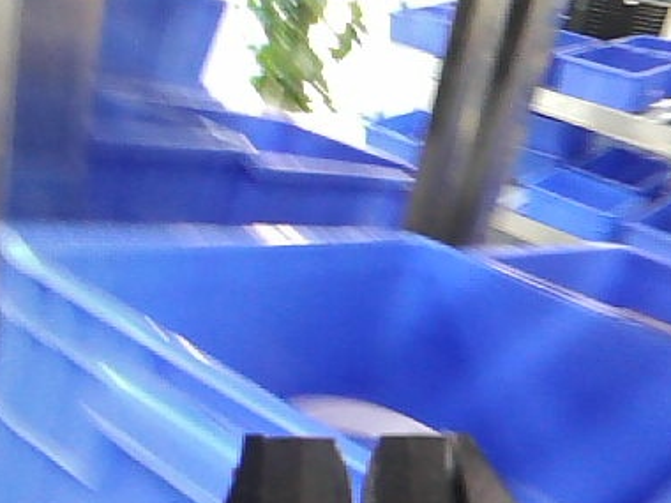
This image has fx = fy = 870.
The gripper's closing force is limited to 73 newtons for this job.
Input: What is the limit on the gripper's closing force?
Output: The closing force is limited to 73 newtons.
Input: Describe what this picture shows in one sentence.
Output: A blurry close view over open blue plastic bins, with dark gripper fingers at the bottom edge, a metal post, and more blue bins on racks behind.
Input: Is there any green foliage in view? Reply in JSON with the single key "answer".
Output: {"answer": "yes"}
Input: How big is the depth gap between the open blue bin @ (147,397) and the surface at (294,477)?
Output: 242mm
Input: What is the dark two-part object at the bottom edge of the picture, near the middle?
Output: It is the pair of fingers of the gripper that carries the camera.
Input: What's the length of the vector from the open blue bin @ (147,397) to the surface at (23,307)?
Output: 97mm
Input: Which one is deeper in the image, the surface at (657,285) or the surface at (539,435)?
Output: the surface at (657,285)
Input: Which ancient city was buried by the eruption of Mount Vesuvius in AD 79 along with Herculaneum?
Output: The city was Pompeii.
